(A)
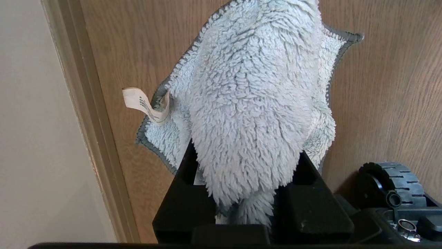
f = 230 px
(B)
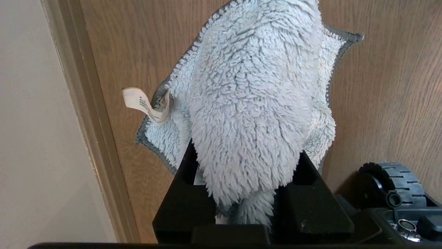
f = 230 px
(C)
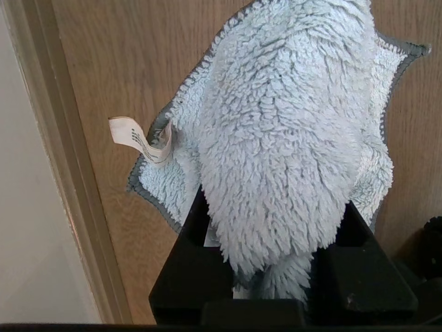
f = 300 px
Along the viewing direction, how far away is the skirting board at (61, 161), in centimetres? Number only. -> 44.3
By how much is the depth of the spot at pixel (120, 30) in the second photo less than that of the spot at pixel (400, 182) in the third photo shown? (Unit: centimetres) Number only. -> 6.8
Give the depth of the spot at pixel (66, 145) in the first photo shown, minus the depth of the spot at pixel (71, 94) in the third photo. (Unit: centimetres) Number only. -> -7.3
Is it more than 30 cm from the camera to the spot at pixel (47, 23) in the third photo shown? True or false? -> true
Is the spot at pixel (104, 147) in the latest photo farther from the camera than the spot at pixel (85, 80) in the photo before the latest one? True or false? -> true
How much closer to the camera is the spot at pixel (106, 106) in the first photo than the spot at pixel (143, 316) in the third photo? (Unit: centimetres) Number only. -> 16.7
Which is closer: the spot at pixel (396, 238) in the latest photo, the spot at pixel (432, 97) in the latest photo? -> spot at pixel (432, 97) in the latest photo
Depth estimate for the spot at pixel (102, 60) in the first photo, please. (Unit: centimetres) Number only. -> 44.1
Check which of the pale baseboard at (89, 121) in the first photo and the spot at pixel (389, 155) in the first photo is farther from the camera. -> spot at pixel (389, 155) in the first photo
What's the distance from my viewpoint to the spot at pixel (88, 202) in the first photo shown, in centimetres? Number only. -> 45.2
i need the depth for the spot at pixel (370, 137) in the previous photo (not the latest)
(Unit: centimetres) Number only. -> 50.5
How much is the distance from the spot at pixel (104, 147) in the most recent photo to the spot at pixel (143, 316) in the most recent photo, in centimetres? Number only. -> 38.5
